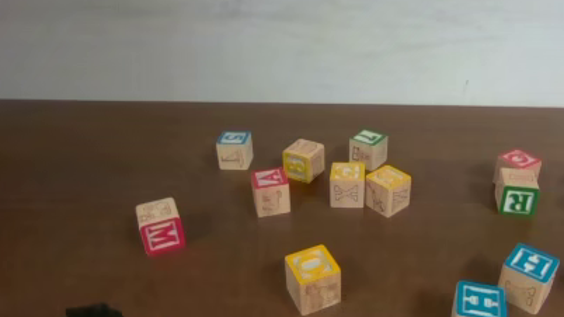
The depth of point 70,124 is 616 millimetres.
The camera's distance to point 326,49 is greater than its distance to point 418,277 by 257 millimetres.
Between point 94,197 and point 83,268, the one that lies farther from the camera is point 94,197.
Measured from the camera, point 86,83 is 667 millimetres away.
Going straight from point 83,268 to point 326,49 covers 375 millimetres.
